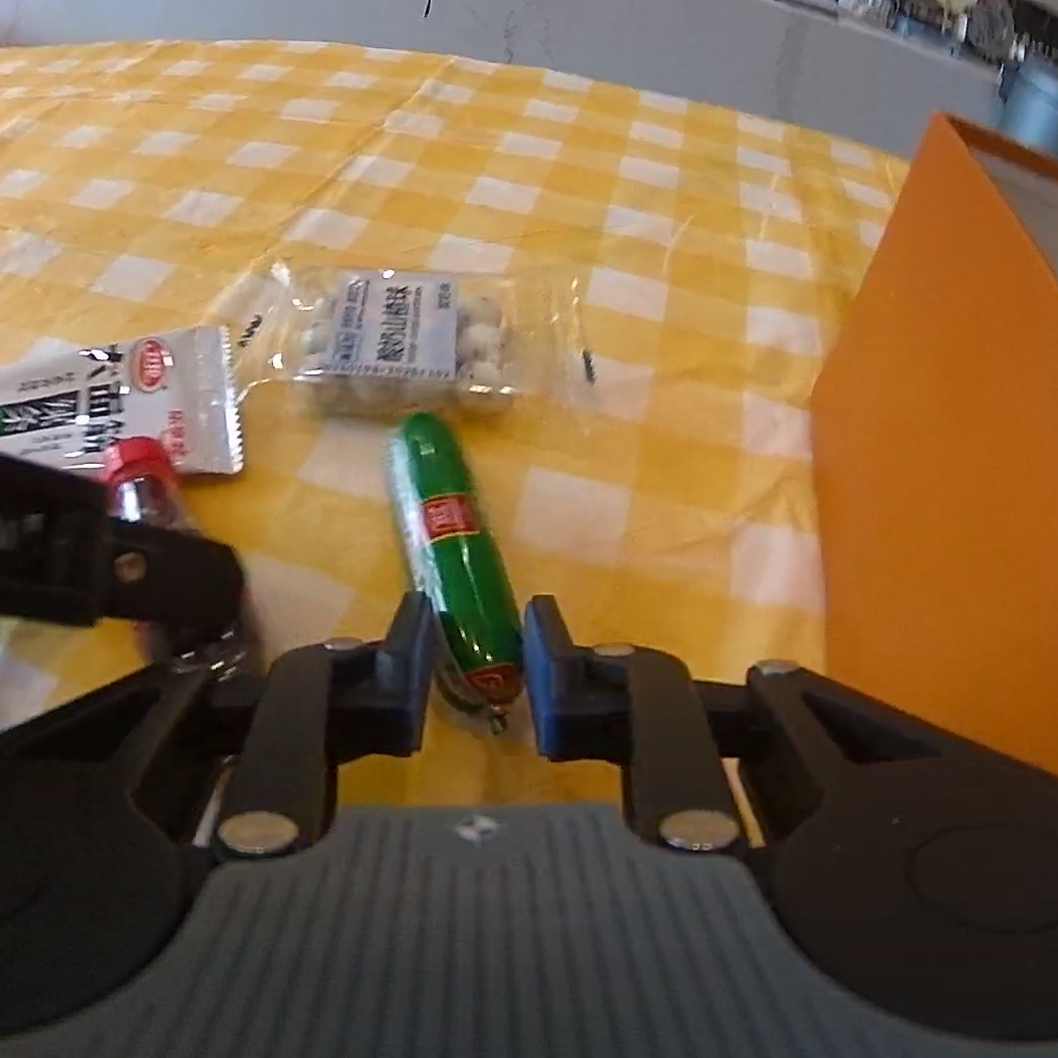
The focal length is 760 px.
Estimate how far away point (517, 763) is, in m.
0.159
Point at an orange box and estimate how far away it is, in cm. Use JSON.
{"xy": [986, 464], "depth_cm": 12.5}
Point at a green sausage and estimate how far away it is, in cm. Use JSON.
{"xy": [459, 564], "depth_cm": 14.8}
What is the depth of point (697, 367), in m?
0.258
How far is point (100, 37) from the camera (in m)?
1.467
